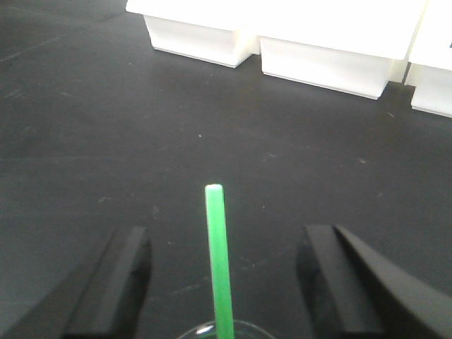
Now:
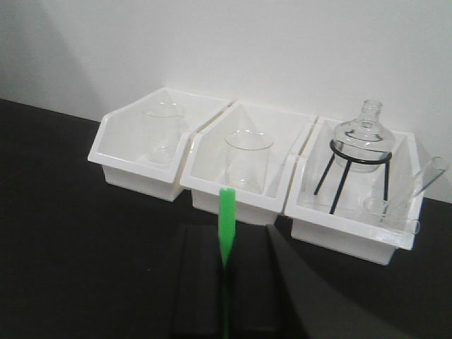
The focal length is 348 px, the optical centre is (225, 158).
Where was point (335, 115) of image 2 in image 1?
out of view
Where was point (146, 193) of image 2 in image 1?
[201, 57]
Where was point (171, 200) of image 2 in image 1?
[234, 64]
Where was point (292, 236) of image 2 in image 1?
[413, 106]
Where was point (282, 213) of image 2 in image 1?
[405, 61]
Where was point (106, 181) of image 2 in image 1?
[153, 45]
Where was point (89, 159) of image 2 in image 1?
[128, 8]
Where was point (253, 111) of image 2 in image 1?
out of view
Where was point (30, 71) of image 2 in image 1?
out of view
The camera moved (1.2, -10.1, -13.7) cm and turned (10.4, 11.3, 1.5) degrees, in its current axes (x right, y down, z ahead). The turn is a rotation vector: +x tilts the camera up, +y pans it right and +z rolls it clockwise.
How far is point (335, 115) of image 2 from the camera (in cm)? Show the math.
Match in image 1: out of view, so can't triangulate
Depth by eye ≈ 61.4 cm
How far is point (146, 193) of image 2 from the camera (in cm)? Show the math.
Match in image 1: (201, 57)
Lens distortion: small
With the camera's turn undone = (201, 57) rotated by (-10.4, -11.3, -1.5) degrees = (130, 122)
Shift in y = 122 − 193 = -71 px
Pixels from centre = 122 − 158 = -36 px
Depth = (focal length × move down − pixels from centre × move ahead) ÷ shift = (348 × (-10.1) − (-36) × (-13.7)) ÷ (-71) = (-3514.8 − 493.2) ÷ (-71) = -4008 ÷ (-71) = 56.5 cm
